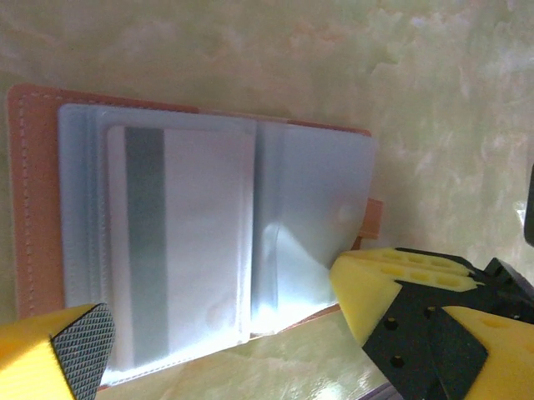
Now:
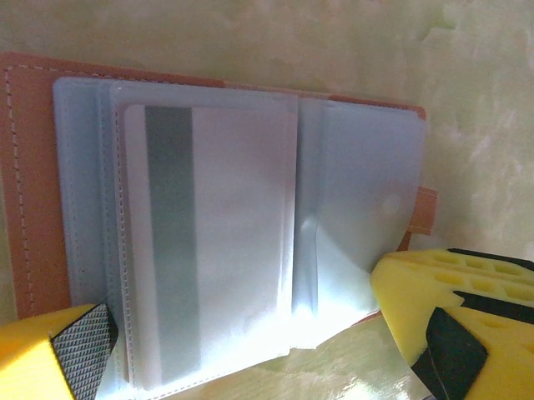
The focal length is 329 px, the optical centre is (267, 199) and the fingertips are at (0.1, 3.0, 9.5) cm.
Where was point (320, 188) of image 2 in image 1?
[280, 199]
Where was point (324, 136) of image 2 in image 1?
[283, 153]
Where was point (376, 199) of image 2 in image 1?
[331, 208]
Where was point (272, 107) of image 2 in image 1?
[233, 129]
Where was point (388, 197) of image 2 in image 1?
[341, 206]
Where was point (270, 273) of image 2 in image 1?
[231, 268]
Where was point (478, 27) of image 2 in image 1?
[417, 62]
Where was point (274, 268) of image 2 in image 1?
[234, 264]
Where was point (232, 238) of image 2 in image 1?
[197, 239]
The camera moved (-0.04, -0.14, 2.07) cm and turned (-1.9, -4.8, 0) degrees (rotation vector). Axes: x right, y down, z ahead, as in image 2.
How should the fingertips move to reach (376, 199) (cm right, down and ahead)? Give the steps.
In image 1: (331, 208)
Lens distortion: small
Without the rotation = (331, 208) rotated by (1.9, 4.8, 0) degrees = (360, 197)
Shift in x = 360 − 376 = -16 px
Pixels from centre = 360 − 267 = 93 px
Depth = (focal length × move right − pixels from centre × move ahead) ÷ shift = (329 × (-0.04) − 93 × 2.07) ÷ (-16) = (-13.16 − 192.51) ÷ (-16) = -205.67 ÷ (-16) = 12.9 cm
Right of the camera = (x − centre x) × depth ÷ focal length = (376 − 267) × 12.9 ÷ 329 = 4.3 cm
Down from the camera = (y − centre y) × depth ÷ focal length = (199 − 199) × 12.9 ÷ 329 = 0.0 cm
Offset = (right, down, depth) − fingertips = (4.3, 0.0, 12.9) − (0.1, 3.0, 9.5) = (4.2, -3.0, 3.4) cm
Between the fingers? no
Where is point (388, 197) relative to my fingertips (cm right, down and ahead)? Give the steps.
In image 1: (341, 206)
Lens distortion: small
Without the rotation = (341, 206) rotated by (1.9, 4.8, 0) degrees = (371, 195)
Shift in x = 371 − 388 = -17 px
Pixels from centre = 371 − 267 = 104 px
Depth = (focal length × move right − pixels from centre × move ahead) ÷ shift = (329 × (-0.04) − 104 × 2.07) ÷ (-17) = (-13.16 − 215.28) ÷ (-17) = -228.44 ÷ (-17) = 13.4 cm
Right of the camera = (x − centre x) × depth ÷ focal length = (388 − 267) × 13.4 ÷ 329 = 4.9 cm
Down from the camera = (y − centre y) × depth ÷ focal length = (197 − 199) × 13.4 ÷ 329 = -0.1 cm
Offset = (right, down, depth) − fingertips = (4.9, -0.1, 13.4) − (0.1, 3.0, 9.5) = (4.8, -3.1, 3.9) cm
Between the fingers? no
